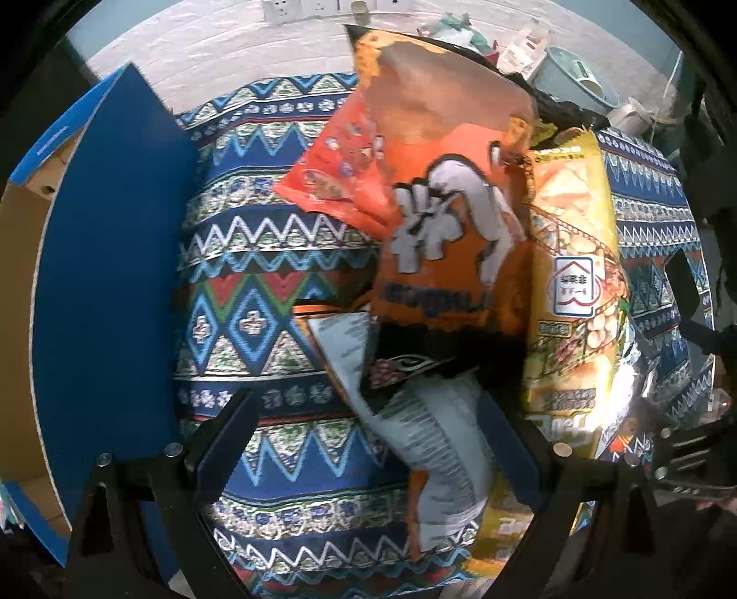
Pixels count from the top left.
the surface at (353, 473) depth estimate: 13.5 cm
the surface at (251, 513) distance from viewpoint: 12.1 cm
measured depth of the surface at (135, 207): 10.3 cm
